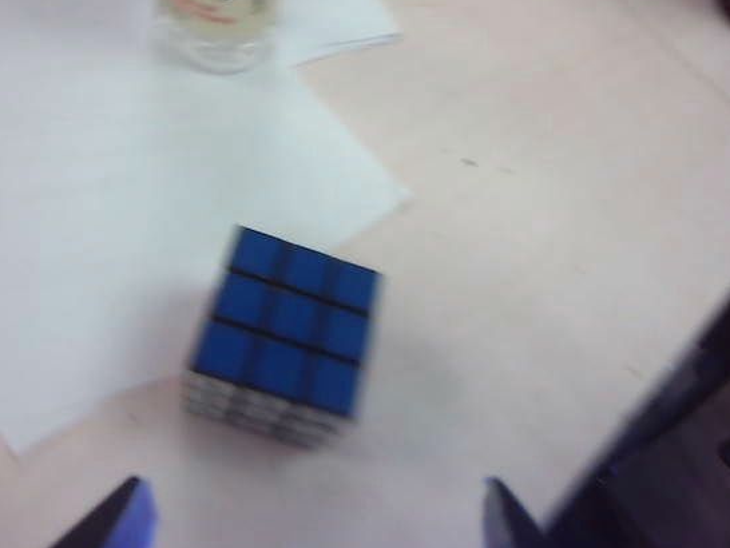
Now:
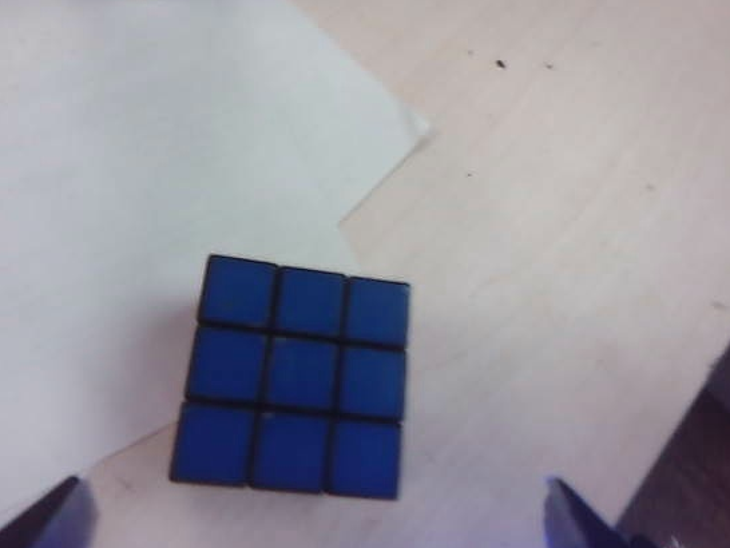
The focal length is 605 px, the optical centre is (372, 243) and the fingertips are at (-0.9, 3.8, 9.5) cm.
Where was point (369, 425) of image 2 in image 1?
[337, 362]
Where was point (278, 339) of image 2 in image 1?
[281, 291]
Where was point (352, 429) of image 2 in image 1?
[324, 362]
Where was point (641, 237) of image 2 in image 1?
[568, 305]
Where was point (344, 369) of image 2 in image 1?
[323, 320]
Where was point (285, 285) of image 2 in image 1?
[292, 257]
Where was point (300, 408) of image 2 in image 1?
[289, 339]
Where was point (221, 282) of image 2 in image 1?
[250, 247]
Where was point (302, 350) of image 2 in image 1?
[297, 302]
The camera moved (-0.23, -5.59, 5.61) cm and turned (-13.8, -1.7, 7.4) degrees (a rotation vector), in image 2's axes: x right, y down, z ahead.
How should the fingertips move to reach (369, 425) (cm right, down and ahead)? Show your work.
Match in image 1: (337, 362)
Lens distortion: small
With the camera's turn undone = (337, 362) rotated by (13.8, 1.7, -7.4) degrees = (361, 217)
Parallax in y = 217 - 425 = -208 px
Pixels from centre = 217 - 243 = -26 px
Depth = (focal length · move down - pixels from centre · move ahead) / parallax = (605 · (-5.59) - (-26) · 5.61) / (-208) = (-3381.95 - (-145.86)) / (-208) = -3236.09 / (-208) = 15.6 cm
Right of the camera = (x - centre x) · depth / focal length = (369 - 372) · 15.6 / 605 = -0.1 cm
Down from the camera = (y - centre y) · depth / focal length = (425 - 243) · 15.6 / 605 = 4.7 cm
From the fingertips = (right, down, depth) - fingertips = (-0.1, 4.7, 15.6) - (-0.9, 3.8, 9.5) = (0.8, 0.9, 6.1) cm
Between the fingers? no
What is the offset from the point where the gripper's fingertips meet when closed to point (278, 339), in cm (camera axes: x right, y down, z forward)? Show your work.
Match in image 1: (281, 291)
Lens distortion: small
With the camera's turn undone = (281, 291) rotated by (13.8, 1.7, -7.4) degrees = (296, 155)
Parallax in y = 155 - 339 = -184 px
Pixels from centre = 155 - 243 = -88 px
Depth = (focal length · move down - pixels from centre · move ahead) / parallax = (605 · (-5.59) - (-88) · 5.61) / (-184) = (-3381.95 - (-493.68)) / (-184) = -2888.27 / (-184) = 15.7 cm
Right of the camera = (x - centre x) · depth / focal length = (278 - 372) · 15.7 / 605 = -2.4 cm
Down from the camera = (y - centre y) · depth / focal length = (339 - 243) · 15.7 / 605 = 2.5 cm
From the fingertips = (right, down, depth) - fingertips = (-2.4, 2.5, 15.7) - (-0.9, 3.8, 9.5) = (-1.5, -1.3, 6.2) cm
Between the fingers? no
